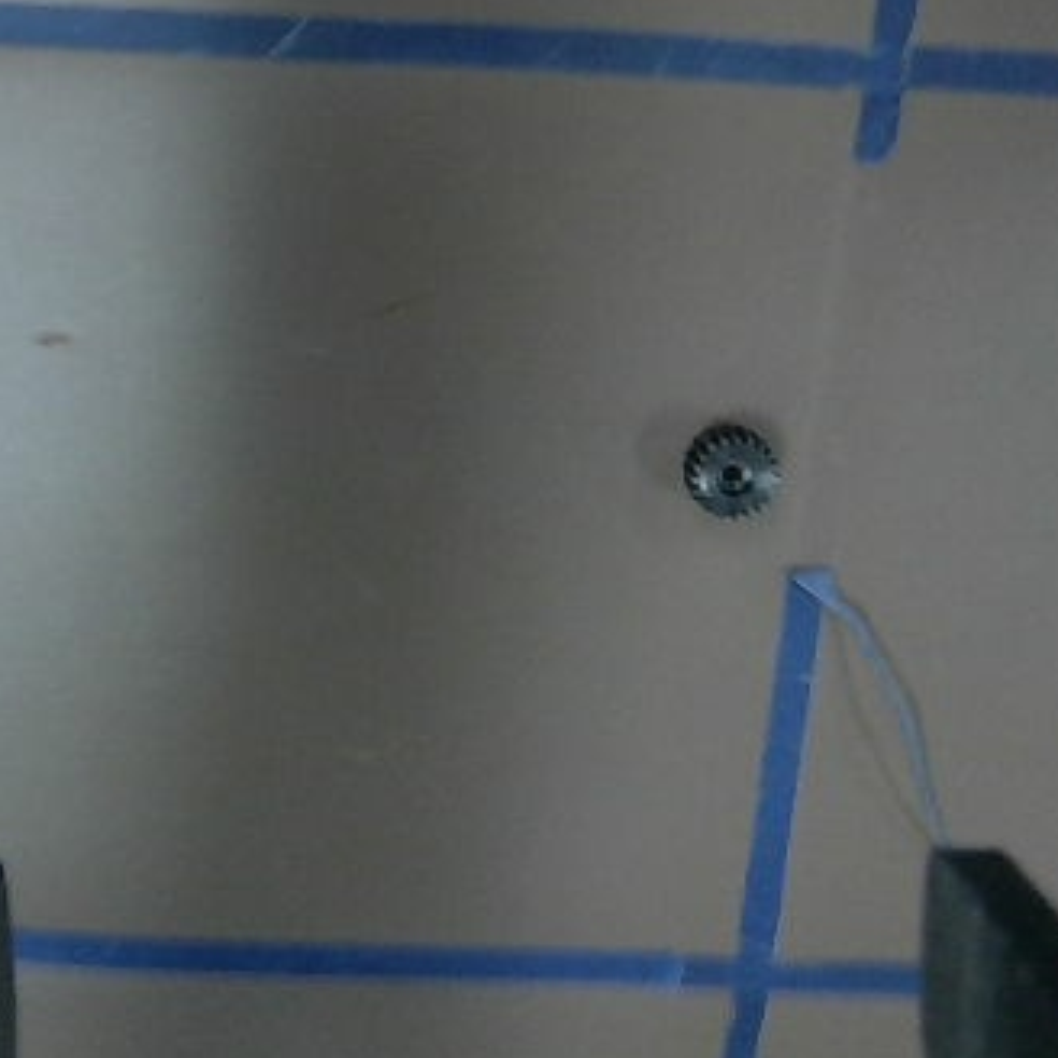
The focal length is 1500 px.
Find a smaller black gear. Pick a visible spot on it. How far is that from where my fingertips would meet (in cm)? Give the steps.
Where the fingertips would meet: at (456, 890), depth ≈ 16.0 cm
Smaller black gear: at (730, 462), depth ≈ 36.3 cm
Ahead = object depth - fingertip depth = 36.3 - 16.0 = 20.3 cm
Right of the fingertips ≈ 8.2 cm
Down from the fingertips ≈ -3.1 cm
Straight-line distance = sqrt(ahead^2 + right^2 + down^2) = sqrt(20.3^2 + 8.2^2 + (-3.1)^2) = 22.1 cm
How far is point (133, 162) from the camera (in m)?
0.352
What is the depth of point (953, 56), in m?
0.346
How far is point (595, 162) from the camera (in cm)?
35.2
